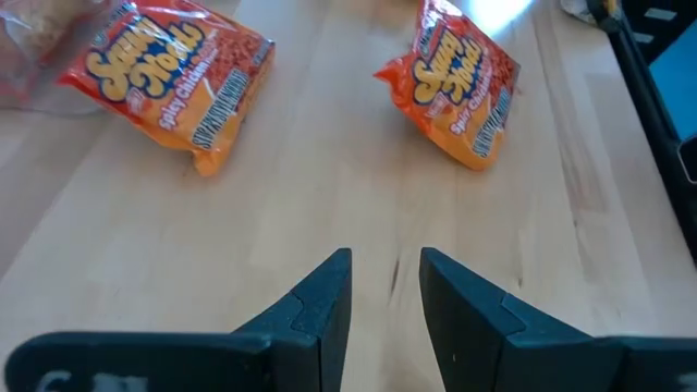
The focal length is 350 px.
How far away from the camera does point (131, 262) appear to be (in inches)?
8.92

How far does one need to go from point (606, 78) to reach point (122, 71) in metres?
0.452

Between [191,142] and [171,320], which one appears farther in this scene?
[191,142]

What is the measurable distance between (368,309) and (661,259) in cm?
23.9

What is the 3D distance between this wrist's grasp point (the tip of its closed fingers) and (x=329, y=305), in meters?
0.044

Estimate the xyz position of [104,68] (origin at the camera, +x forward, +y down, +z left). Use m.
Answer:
(0.227, -0.086, 0.161)

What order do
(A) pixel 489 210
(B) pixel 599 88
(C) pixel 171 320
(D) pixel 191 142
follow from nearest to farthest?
1. (C) pixel 171 320
2. (D) pixel 191 142
3. (A) pixel 489 210
4. (B) pixel 599 88

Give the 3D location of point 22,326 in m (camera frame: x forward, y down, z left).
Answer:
(0.201, 0.073, 0.189)

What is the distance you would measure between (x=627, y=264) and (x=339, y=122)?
256 mm

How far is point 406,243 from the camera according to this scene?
25.8 centimetres

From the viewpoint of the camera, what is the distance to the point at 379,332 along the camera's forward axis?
22.4 centimetres

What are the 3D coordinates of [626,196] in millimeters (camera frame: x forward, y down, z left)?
(300, -3, -237)

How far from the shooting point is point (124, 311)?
211mm

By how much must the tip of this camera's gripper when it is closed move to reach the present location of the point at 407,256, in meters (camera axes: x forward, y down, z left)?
(0.144, 0.022, -0.030)

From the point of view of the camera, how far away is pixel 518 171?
300 millimetres

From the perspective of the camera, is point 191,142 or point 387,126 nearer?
point 191,142

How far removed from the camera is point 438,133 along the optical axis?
0.271 meters

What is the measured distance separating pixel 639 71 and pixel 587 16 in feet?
0.300

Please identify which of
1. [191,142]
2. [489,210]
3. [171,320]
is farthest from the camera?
[489,210]

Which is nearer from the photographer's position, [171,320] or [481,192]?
[171,320]

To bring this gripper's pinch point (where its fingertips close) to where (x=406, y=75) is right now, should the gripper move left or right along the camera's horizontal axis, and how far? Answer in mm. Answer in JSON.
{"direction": "right", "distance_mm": 29}

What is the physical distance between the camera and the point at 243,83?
0.897 ft

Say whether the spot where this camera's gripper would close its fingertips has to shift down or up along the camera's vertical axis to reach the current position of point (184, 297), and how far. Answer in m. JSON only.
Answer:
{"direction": "down", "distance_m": 0.042}

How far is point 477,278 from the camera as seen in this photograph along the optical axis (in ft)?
0.273

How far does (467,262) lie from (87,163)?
28.9cm

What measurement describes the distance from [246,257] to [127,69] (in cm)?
14.8

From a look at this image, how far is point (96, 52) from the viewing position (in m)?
0.226
